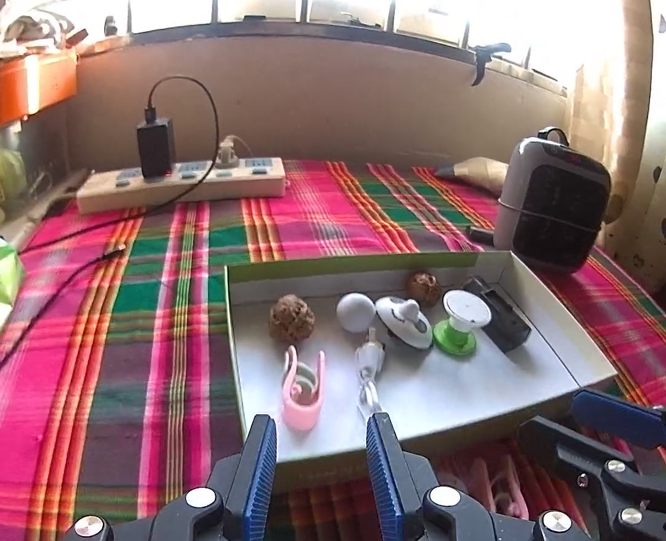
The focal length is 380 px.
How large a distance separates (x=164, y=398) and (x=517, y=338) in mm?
237

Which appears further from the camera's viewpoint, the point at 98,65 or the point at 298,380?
the point at 98,65

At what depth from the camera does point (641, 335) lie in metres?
0.297

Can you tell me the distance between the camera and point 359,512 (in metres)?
0.151

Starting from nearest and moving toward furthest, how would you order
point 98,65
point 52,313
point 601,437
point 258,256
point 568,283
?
point 601,437 → point 52,313 → point 258,256 → point 568,283 → point 98,65

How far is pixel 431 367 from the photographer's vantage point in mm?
233

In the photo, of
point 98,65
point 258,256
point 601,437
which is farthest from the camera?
point 98,65

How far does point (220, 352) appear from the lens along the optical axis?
226 millimetres

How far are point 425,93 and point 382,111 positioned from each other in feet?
0.270

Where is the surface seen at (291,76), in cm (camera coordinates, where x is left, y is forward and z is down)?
(6.2, 54.2, -31.2)

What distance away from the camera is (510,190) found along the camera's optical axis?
1.101ft

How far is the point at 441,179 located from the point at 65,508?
59.4cm

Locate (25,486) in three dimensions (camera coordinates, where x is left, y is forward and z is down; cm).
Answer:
(16.7, 12.6, 10.8)

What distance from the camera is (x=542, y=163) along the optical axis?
0.304 meters

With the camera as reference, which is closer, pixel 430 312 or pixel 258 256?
pixel 430 312

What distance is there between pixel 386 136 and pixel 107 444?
604 mm

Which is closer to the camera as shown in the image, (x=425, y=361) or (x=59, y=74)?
(x=425, y=361)

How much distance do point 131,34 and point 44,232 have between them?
353mm

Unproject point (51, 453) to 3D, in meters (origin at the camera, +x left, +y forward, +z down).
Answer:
(0.157, 0.148, 0.095)

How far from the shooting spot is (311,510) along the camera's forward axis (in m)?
0.150

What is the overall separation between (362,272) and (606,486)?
21.5 cm

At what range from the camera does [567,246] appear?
1.103ft

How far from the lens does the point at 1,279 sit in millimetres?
221
